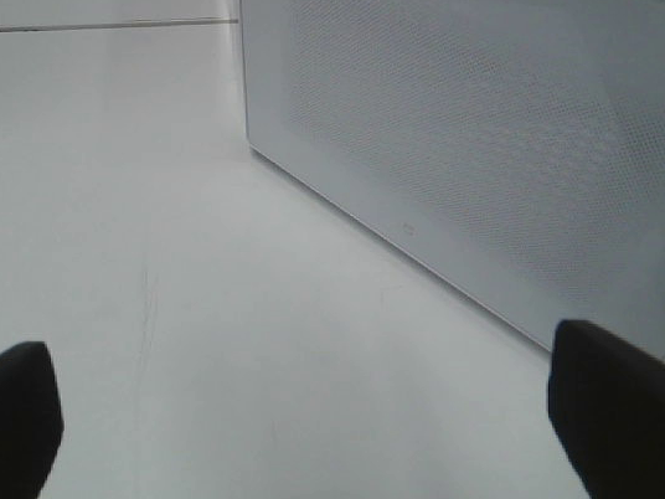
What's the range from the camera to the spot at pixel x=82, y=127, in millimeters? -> ~545 millimetres.
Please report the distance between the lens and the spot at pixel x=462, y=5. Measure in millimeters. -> ~299 millimetres.
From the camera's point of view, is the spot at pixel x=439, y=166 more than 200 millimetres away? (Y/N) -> Y.
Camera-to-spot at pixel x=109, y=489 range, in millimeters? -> ~354 millimetres.
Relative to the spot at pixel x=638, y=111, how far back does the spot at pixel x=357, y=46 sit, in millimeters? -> ~96 millimetres.
